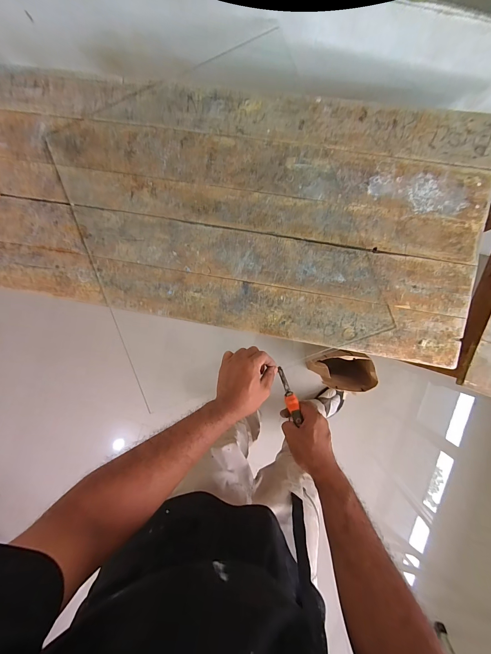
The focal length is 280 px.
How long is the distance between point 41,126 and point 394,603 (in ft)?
3.186

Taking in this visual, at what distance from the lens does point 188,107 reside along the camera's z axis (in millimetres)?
551

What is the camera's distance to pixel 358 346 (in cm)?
53.7

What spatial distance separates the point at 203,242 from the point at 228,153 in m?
0.180

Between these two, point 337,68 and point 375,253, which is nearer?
point 375,253

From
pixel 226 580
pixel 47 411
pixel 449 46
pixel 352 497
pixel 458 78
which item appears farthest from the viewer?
pixel 47 411

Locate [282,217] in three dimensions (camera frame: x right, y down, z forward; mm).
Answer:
(73, -212, 540)

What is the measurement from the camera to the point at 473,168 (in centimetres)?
51.1

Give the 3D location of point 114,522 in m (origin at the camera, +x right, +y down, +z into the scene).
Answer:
(-0.143, 0.214, 0.305)

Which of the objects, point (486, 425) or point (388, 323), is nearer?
point (388, 323)

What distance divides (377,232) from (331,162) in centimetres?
15.8

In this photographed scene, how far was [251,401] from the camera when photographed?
46.2cm

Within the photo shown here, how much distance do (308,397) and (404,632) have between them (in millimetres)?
981

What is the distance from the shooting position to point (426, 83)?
0.565m

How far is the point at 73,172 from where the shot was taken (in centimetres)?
57.5

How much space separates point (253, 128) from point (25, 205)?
497 millimetres

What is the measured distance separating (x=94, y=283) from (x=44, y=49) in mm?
771

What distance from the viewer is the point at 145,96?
0.559m

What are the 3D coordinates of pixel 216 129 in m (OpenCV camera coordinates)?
(-0.057, -0.389, 0.547)

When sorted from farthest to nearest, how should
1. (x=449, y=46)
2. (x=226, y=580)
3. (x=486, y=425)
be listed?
(x=486, y=425)
(x=449, y=46)
(x=226, y=580)

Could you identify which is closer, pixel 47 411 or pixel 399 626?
pixel 399 626

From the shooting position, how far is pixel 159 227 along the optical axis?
1.846ft

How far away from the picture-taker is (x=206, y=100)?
0.548 meters
